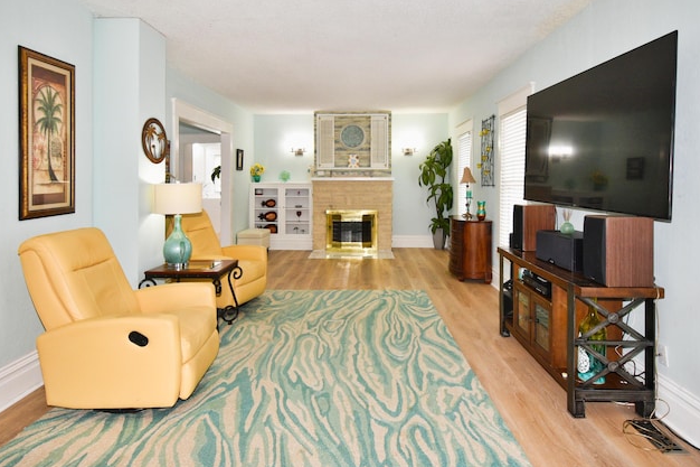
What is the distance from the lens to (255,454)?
2335 millimetres

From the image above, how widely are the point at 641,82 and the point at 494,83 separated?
3750mm

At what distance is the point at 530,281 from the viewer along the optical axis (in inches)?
140

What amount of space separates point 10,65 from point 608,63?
3.39m

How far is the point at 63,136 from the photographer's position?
352 cm

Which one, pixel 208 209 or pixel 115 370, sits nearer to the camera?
pixel 115 370

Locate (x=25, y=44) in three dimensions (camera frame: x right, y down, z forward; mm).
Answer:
(-1913, -1113, 3090)

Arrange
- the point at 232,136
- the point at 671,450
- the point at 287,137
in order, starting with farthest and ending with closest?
1. the point at 287,137
2. the point at 232,136
3. the point at 671,450

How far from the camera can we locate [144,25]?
4157 millimetres

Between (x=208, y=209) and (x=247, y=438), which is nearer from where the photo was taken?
(x=247, y=438)

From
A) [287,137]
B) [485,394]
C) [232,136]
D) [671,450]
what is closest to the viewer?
[671,450]

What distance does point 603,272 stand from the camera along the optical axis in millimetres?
2613

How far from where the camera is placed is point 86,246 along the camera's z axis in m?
3.04

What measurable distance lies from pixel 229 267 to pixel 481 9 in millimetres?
2787

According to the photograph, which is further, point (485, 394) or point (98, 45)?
point (98, 45)

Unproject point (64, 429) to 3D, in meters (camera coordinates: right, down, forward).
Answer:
(-1.41, 0.97, 2.58)

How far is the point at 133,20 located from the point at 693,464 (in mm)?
4467

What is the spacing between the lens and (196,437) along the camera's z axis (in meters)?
2.49

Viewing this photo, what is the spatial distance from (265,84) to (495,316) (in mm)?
4052

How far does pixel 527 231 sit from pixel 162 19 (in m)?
3.22

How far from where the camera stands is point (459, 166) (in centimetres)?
853

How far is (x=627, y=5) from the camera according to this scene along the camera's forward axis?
125 inches

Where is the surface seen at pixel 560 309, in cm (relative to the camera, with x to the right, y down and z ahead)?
(124, 45, 310)
